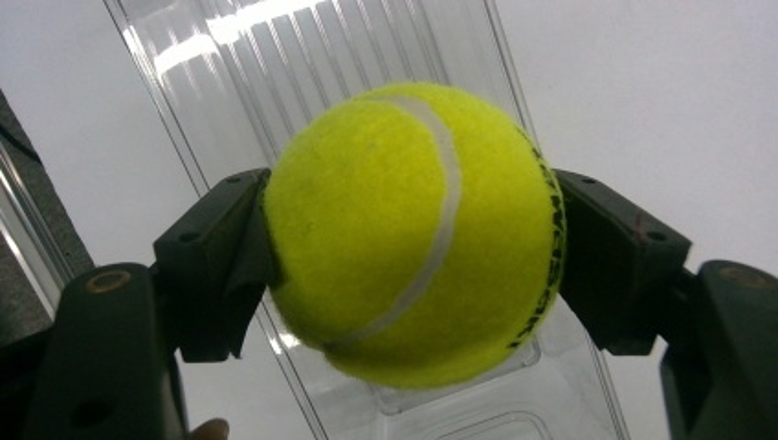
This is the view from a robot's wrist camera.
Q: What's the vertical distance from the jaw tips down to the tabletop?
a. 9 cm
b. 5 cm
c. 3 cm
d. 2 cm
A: a.
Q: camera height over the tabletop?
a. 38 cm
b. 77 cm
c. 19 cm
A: c.
